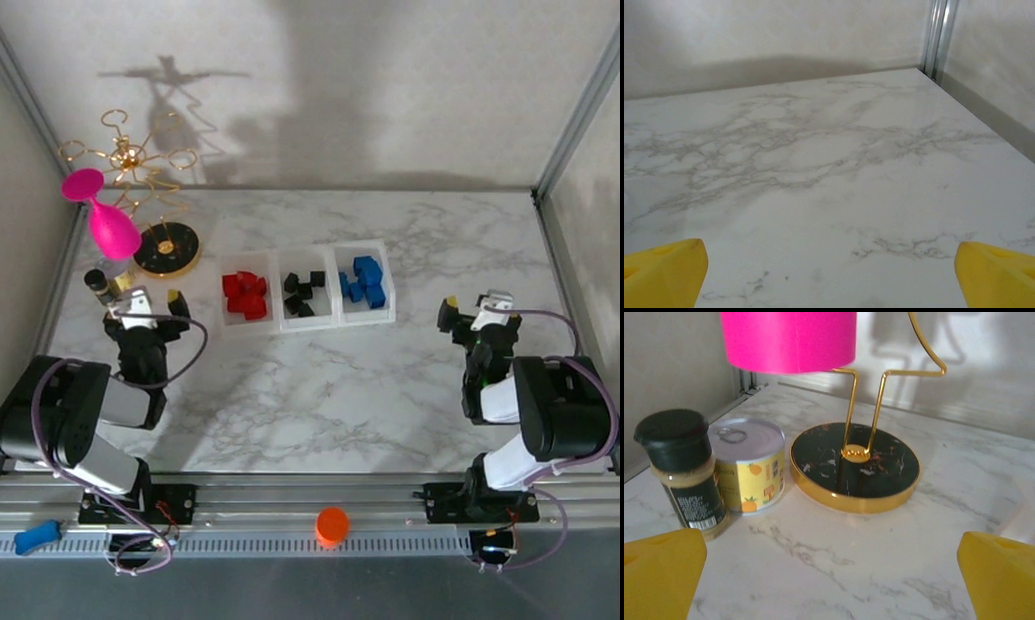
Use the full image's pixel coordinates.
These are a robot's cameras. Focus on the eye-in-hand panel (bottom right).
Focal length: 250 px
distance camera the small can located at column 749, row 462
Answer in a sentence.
The depth at the small can located at column 749, row 462 is 20.6 cm.
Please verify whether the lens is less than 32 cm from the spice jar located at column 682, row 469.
Yes.
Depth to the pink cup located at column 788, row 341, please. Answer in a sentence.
From where the picture was taken, the pink cup located at column 788, row 341 is about 12.9 cm away.
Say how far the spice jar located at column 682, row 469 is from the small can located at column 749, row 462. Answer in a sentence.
Measured point to point, the spice jar located at column 682, row 469 and the small can located at column 749, row 462 are 5.4 cm apart.
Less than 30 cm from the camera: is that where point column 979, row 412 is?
No.
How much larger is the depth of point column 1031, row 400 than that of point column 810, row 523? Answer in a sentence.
The depth gap between point column 810, row 523 and the farther point column 1031, row 400 is 17.0 cm.
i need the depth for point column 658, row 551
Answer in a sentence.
The range from the camera to point column 658, row 551 is 7.4 cm.
